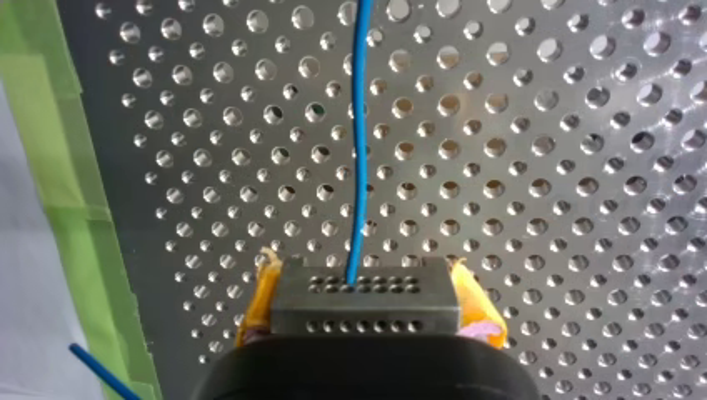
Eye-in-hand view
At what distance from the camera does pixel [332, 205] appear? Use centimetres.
Its depth is about 25.0cm.
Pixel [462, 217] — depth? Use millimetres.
Roughly 242mm from the viewpoint.
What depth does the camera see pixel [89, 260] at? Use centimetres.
The camera is 28.9cm from pixel [89, 260].
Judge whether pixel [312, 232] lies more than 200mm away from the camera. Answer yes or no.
Yes.
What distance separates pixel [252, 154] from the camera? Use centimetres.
Depth: 24.3cm.
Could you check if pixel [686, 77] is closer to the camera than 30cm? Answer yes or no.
Yes.
